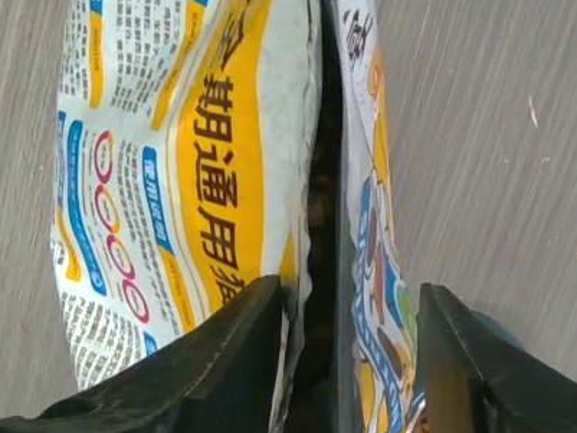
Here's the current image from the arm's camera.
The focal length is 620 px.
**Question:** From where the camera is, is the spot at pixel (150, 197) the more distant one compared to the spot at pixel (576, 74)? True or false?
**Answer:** false

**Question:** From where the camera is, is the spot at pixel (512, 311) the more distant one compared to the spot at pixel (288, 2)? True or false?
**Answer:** true

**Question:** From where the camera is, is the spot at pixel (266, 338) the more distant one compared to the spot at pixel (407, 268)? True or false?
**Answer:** false

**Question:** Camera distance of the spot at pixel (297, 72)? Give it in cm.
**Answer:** ~14 centimeters

